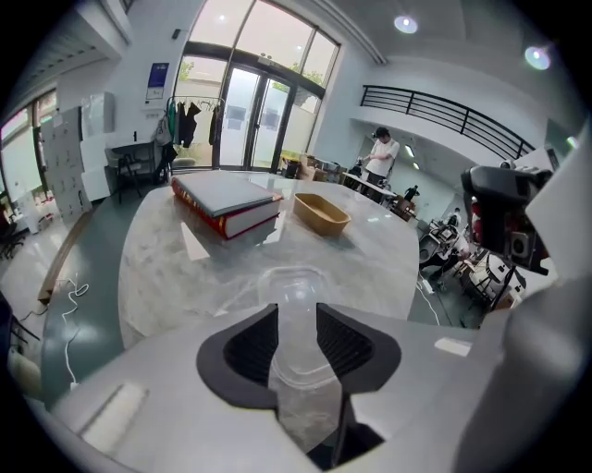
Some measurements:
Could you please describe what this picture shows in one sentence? A gripper with black fingers holds a clear object over a pale table with a thick book and a small tan container, in a bright indoor space with glass doors and people working in the background.
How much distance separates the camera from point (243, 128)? Maybe 2.54 metres.
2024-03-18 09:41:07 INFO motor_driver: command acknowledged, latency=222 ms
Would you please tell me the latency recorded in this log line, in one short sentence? The recorded latency is 222 ms.
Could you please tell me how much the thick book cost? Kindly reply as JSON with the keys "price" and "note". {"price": null, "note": "I'm sorry, but the price of the book can't be told from the photo."}
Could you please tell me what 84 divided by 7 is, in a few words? It is 12.
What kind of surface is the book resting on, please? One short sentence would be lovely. It is resting on a pale, marbled tabletop with a rounded edge.
